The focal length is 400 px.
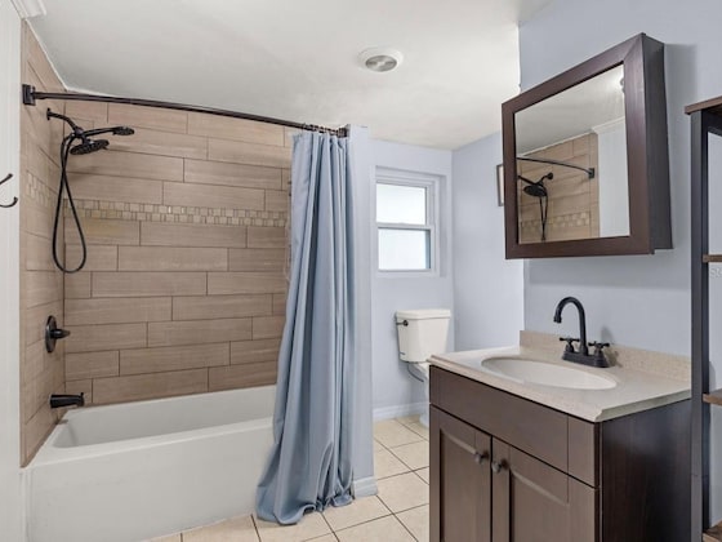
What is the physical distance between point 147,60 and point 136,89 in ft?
1.32

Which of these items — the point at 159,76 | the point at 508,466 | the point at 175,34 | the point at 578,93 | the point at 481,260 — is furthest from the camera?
the point at 481,260

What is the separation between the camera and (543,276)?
1.74 metres

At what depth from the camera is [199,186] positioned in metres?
2.62

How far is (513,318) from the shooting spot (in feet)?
9.78

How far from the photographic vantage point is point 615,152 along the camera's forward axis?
1.38 m

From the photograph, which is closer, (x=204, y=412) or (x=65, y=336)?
(x=65, y=336)

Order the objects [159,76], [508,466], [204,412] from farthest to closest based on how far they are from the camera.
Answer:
1. [204,412]
2. [159,76]
3. [508,466]

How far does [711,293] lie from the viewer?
3.84ft

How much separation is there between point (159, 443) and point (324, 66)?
2026 millimetres

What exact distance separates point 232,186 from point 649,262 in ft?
7.69

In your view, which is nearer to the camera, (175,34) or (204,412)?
(175,34)

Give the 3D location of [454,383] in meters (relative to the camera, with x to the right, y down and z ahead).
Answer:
(0.34, 0.41, 1.49)

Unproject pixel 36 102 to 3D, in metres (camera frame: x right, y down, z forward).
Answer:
(-1.52, -0.79, 1.87)

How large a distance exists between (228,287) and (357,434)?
4.16 ft

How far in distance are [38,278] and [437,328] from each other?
255 centimetres

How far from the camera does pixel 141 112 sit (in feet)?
8.15

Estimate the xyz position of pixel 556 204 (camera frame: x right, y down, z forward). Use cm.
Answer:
(77, -26, 160)

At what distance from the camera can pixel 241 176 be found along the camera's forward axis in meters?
2.75

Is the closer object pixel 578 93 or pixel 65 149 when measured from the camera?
pixel 578 93

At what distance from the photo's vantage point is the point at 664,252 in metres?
1.31

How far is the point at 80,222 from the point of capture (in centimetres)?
233

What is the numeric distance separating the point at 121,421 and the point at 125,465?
64 cm
